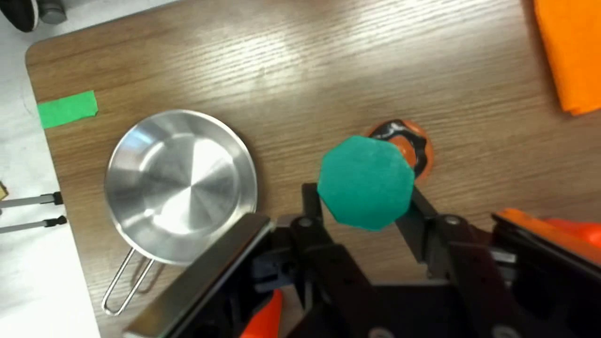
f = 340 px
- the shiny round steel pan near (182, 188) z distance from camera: 323 mm
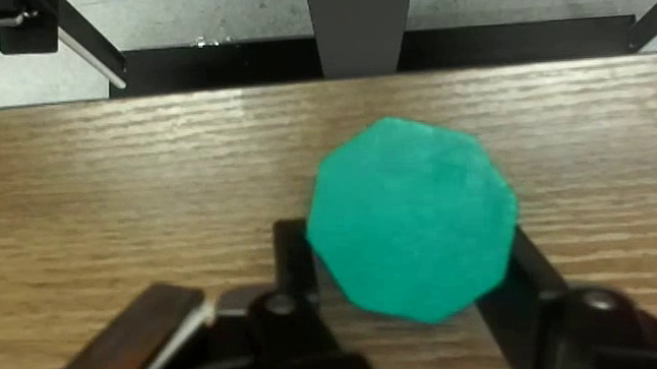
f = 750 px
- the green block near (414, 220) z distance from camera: 147 mm
